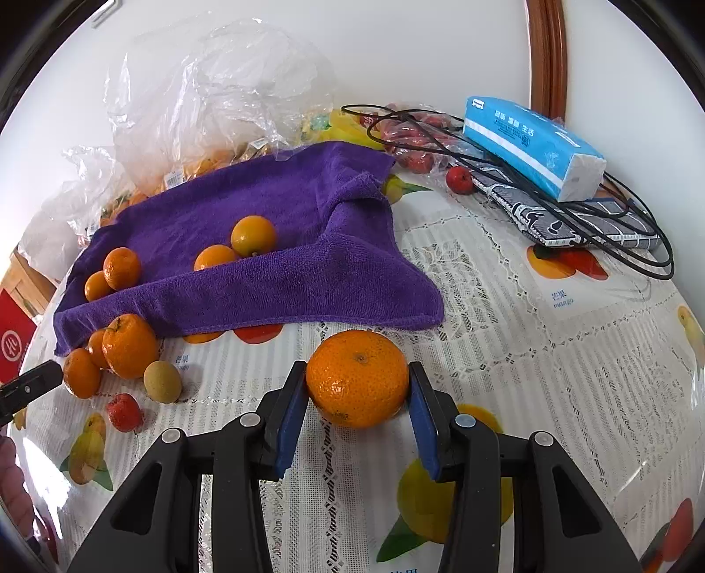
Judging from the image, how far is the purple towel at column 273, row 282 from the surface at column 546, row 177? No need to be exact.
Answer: 24 cm
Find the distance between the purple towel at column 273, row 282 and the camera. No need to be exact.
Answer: 14 cm
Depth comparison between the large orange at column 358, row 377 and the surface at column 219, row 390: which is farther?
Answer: The surface at column 219, row 390
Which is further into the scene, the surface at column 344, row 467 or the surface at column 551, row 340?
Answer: The surface at column 551, row 340
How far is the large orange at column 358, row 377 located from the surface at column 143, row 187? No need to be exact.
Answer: 47 cm
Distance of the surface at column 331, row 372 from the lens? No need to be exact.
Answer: 10 cm
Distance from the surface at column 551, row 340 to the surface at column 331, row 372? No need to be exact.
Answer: 12 cm
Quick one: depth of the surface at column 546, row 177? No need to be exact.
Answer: 18 cm
